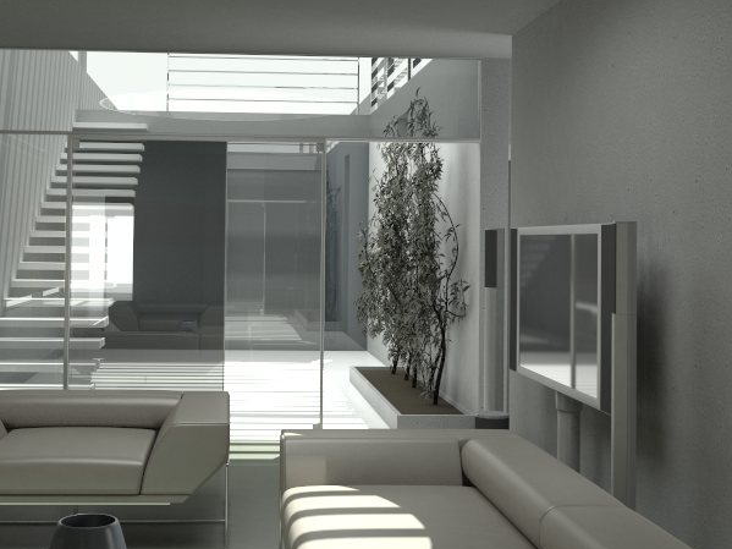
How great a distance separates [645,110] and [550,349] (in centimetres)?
126

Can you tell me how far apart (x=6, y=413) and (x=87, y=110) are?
2700 millimetres

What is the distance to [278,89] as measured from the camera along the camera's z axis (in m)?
7.53

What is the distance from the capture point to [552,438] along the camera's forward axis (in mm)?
6037

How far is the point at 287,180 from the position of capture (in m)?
7.52

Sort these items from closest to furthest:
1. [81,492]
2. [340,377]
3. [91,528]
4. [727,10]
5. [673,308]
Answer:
1. [91,528]
2. [727,10]
3. [673,308]
4. [81,492]
5. [340,377]

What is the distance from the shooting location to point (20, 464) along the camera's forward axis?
4.70m

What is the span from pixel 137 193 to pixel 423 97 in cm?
212

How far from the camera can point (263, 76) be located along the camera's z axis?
7515 millimetres

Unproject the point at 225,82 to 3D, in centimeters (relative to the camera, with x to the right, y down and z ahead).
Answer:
(-98, -134, 748)

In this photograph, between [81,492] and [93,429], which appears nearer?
[81,492]

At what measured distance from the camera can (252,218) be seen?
750 centimetres

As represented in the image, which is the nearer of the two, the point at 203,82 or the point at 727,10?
the point at 727,10

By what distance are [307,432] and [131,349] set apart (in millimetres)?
3137

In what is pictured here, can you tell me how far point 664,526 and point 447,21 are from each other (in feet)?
10.6

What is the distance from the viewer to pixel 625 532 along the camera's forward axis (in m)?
3.11

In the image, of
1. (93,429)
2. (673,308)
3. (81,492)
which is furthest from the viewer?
(93,429)

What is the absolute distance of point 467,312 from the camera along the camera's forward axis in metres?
8.13

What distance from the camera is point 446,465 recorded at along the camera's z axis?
177 inches

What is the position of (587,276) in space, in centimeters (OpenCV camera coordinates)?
(95, 1, 477)

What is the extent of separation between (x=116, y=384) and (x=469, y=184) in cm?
294

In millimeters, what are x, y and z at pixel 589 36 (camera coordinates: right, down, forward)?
(1106, -1183, 5415)
